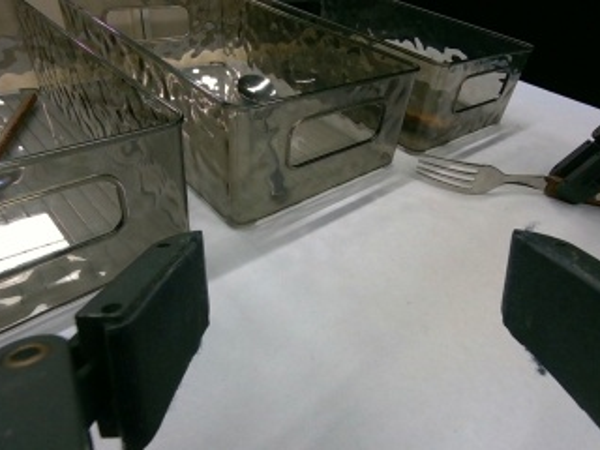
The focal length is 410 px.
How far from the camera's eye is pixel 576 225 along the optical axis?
278 mm

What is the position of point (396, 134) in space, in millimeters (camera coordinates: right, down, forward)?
(72, -67, 298)

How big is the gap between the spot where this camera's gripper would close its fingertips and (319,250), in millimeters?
124

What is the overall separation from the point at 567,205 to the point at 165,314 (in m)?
0.321

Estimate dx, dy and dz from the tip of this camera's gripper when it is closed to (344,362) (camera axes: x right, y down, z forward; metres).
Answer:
(0.003, 0.054, 0.067)

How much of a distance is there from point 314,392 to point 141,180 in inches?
4.59

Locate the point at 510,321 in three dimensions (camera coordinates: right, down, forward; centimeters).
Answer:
(5.0, 2.3, 9.4)

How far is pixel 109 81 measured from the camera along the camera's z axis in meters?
0.232

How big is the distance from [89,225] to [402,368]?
0.598ft

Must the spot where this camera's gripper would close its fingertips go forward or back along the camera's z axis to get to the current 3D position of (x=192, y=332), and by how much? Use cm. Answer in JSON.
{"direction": "back", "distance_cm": 1.9}

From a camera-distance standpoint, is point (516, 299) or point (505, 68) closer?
point (516, 299)

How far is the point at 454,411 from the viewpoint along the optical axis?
0.541 feet

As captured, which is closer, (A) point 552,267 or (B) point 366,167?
(A) point 552,267

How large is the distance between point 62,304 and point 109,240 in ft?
0.121

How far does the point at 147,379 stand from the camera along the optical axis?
0.071 metres

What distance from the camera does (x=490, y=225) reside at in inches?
10.60

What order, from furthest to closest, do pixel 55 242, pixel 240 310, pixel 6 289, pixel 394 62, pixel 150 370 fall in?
pixel 394 62
pixel 55 242
pixel 240 310
pixel 6 289
pixel 150 370

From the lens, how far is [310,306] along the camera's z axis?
20.4cm

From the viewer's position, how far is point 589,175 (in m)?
0.279

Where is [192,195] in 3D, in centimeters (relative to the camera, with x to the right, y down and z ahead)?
(-6.9, -1.9, 26.6)

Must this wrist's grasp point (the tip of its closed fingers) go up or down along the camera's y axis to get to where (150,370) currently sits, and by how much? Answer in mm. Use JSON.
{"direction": "down", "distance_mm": 18}

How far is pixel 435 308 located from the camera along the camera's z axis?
20.8 centimetres

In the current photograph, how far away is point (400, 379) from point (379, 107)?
177 millimetres

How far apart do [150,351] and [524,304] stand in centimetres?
7.9

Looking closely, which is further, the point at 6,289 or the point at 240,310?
the point at 240,310

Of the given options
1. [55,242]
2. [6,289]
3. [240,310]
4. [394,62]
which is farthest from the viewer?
[394,62]

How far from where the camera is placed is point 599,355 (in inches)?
2.72
